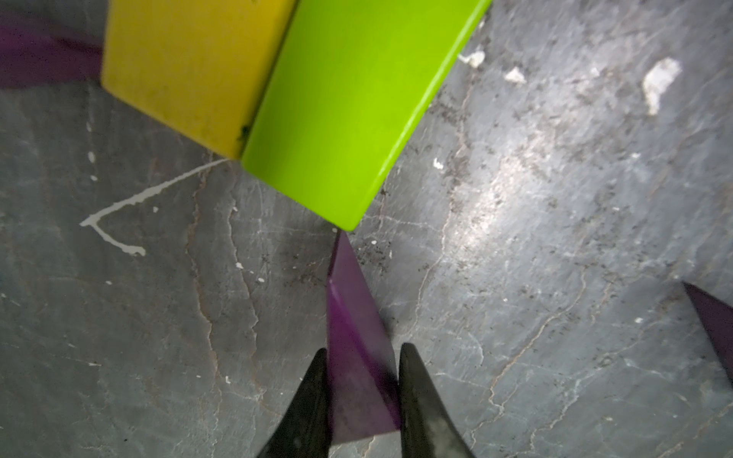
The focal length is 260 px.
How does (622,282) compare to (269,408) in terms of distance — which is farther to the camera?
(269,408)

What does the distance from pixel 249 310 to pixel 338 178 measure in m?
0.079

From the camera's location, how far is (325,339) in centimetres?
10.9

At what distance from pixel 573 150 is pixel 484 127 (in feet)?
0.091

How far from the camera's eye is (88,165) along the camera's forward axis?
3.49 inches

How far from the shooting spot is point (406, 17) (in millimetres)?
44

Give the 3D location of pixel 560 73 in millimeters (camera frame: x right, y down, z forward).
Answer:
(54, -37, 70)

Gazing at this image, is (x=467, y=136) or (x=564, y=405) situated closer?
(x=467, y=136)

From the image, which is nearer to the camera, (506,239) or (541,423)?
(506,239)

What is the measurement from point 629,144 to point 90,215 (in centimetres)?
18.3

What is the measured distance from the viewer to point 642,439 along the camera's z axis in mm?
117

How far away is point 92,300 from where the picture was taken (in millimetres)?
110

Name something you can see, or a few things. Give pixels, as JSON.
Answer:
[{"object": "held purple wedge", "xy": [353, 310]}]

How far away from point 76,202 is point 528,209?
16.0cm

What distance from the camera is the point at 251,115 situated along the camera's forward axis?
0.051m

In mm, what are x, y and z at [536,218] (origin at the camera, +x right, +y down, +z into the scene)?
(56, 0, 84)

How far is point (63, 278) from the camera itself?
107mm

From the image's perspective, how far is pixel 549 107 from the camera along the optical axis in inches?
2.87
